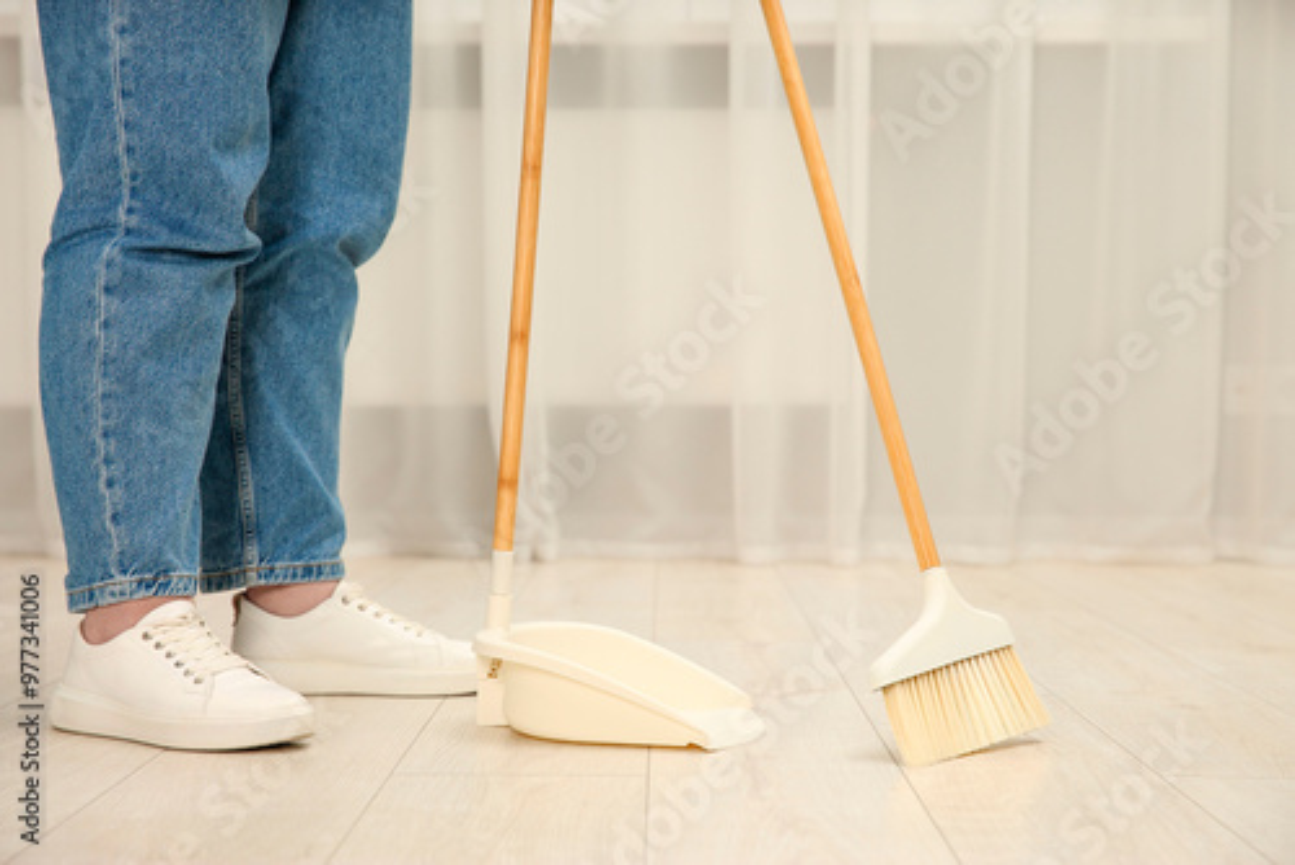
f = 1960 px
The real width of the white broom head located at (x=954, y=679) is roughly 0.18 metres.
At full length, the sneaker sole located at (x=174, y=729) measures close to 0.25 metres.
The sneaker sole located at (x=174, y=729) and the white sneaker located at (x=174, y=690) sit about 0.04 metres from each other.
